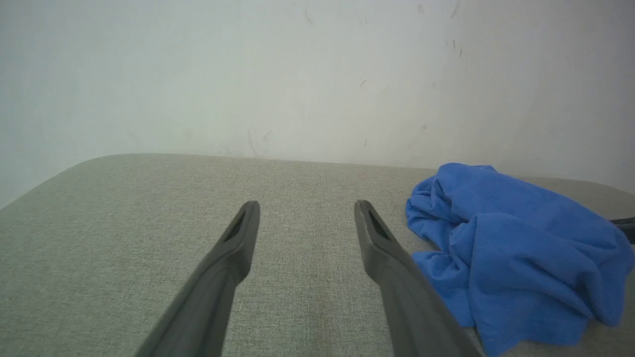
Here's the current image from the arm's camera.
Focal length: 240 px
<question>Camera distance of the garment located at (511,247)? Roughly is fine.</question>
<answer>About 6 in from the camera.</answer>
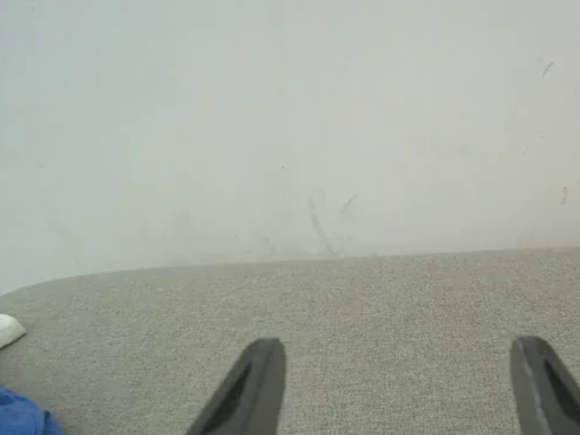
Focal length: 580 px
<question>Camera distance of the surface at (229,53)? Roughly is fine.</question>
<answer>About 22 in from the camera.</answer>
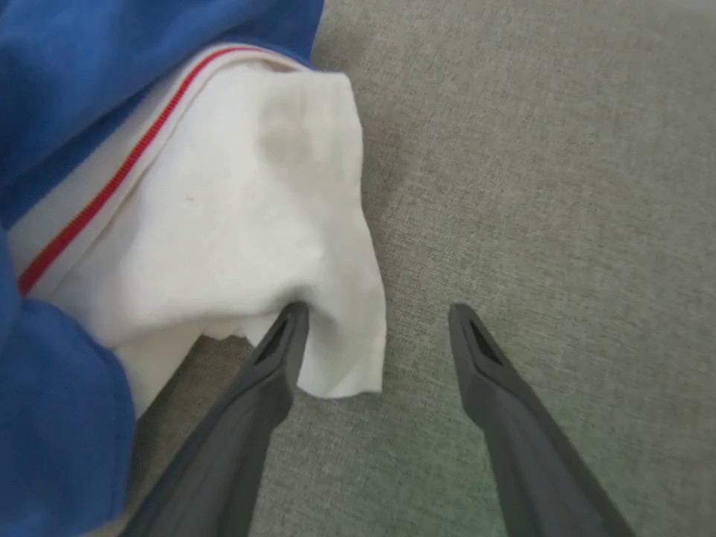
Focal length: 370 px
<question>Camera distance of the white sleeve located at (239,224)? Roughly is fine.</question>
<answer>About 4 in from the camera.</answer>
